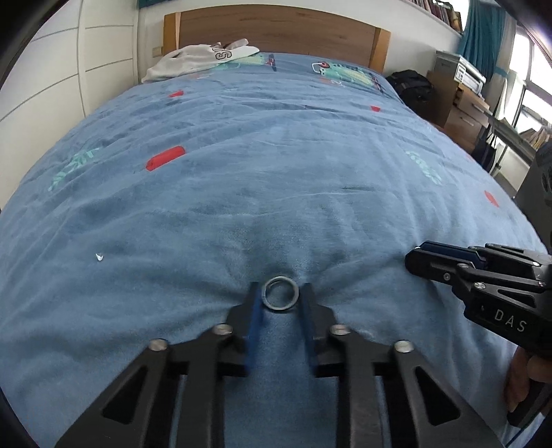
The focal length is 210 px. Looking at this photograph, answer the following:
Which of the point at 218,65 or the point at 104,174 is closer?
the point at 104,174

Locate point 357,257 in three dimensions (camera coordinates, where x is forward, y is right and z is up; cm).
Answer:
(13.0, 5.0, -1.5)

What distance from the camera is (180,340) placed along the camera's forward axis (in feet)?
0.284

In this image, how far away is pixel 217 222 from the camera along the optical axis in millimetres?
138

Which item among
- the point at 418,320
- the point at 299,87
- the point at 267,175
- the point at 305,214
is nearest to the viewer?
the point at 418,320

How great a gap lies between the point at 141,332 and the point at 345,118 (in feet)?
1.339

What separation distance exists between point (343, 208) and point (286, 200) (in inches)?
1.77

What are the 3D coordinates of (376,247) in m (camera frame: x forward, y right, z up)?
(0.137, 0.067, -0.009)

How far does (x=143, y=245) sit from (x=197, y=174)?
81 millimetres

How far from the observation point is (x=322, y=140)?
0.246 meters

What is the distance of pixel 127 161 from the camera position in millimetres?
182

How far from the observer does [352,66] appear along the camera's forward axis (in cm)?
85.2

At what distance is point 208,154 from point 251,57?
1.005 metres

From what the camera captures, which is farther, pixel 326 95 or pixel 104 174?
pixel 326 95

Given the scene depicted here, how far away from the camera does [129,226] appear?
0.126m

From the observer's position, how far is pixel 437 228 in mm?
162

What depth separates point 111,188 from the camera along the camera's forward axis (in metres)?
0.151

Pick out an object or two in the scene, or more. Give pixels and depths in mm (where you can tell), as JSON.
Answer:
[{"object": "blue bedspread", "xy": [276, 172], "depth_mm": 182}, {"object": "white garment", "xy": [200, 60], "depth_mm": 709}, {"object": "plain silver ring", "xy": [280, 309]}, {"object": "wooden headboard", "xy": [276, 31]}, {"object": "black bag", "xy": [412, 84], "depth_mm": 964}]
